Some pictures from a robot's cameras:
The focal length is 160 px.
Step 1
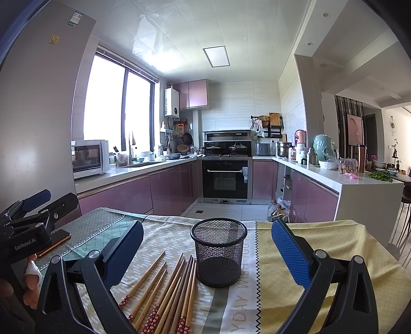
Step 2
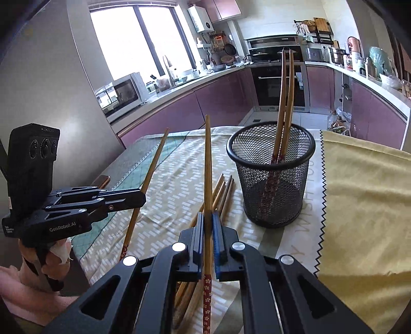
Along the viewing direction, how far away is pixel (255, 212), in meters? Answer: 0.17
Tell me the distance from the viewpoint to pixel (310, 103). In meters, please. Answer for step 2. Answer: 1.69
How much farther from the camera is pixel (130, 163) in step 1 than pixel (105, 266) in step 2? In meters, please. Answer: 1.47
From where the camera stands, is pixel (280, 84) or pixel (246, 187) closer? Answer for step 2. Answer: pixel (246, 187)
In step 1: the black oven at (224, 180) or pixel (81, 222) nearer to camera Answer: pixel (81, 222)
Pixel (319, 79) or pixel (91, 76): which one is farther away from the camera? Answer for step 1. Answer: pixel (319, 79)
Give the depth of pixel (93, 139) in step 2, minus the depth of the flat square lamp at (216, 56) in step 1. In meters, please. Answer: -1.23
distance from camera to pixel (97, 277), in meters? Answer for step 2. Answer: 0.17
